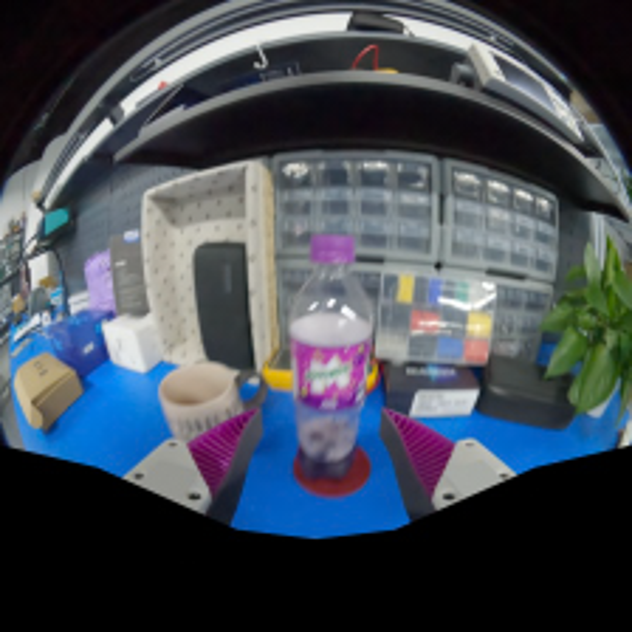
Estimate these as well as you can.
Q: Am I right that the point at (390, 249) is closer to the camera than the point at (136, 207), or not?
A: Yes
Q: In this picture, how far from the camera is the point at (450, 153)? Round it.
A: It's 0.40 metres away.
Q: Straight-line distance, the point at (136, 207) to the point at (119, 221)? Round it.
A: Just about 0.14 metres.
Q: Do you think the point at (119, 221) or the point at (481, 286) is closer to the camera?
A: The point at (481, 286) is closer.
